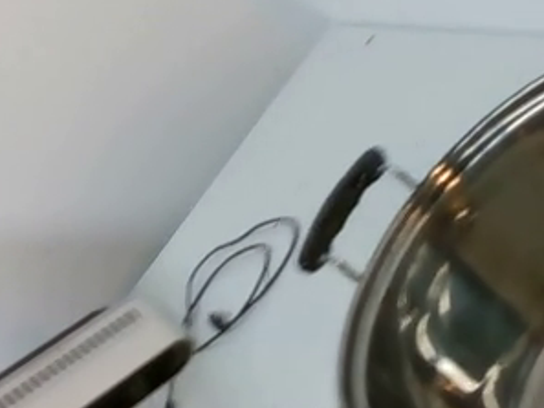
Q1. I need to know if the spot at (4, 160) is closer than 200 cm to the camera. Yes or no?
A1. yes

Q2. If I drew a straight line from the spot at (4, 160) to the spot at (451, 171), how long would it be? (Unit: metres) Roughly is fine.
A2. 0.93 m

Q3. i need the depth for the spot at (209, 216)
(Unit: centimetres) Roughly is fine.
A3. 130 cm

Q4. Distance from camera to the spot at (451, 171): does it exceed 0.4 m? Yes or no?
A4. yes

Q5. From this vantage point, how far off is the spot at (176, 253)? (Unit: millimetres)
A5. 1312 mm

